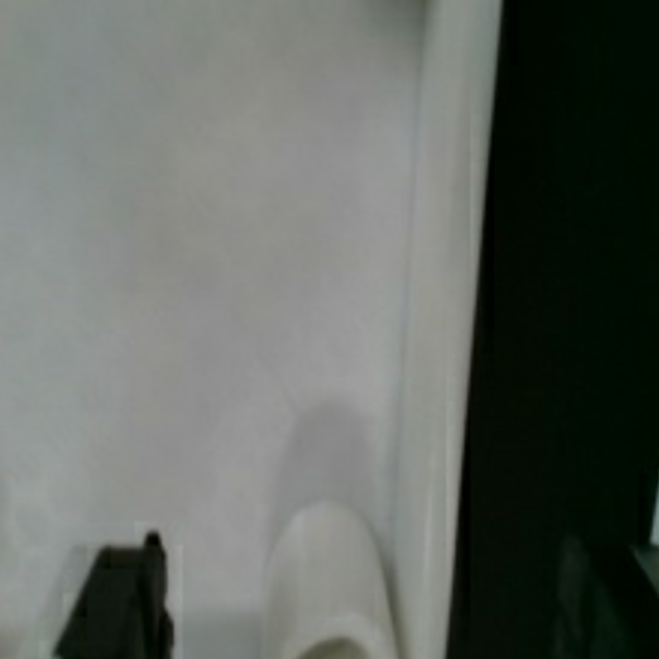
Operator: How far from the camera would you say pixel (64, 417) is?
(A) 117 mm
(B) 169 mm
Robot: (A) 117 mm
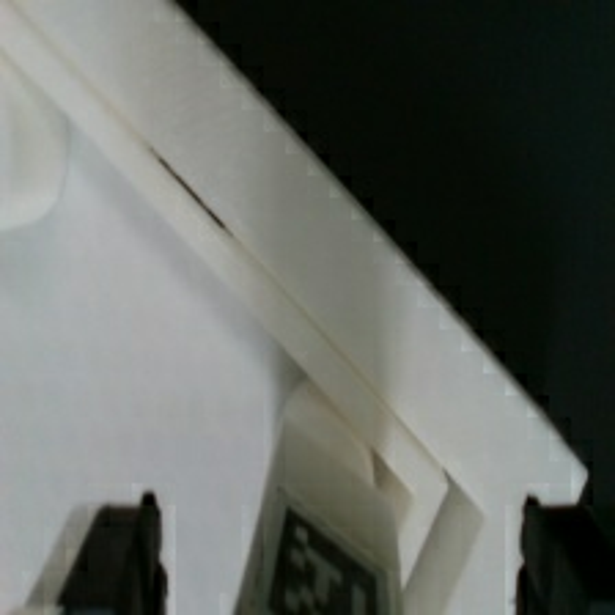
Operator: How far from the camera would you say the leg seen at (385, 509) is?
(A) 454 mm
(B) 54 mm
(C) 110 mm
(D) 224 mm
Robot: (C) 110 mm
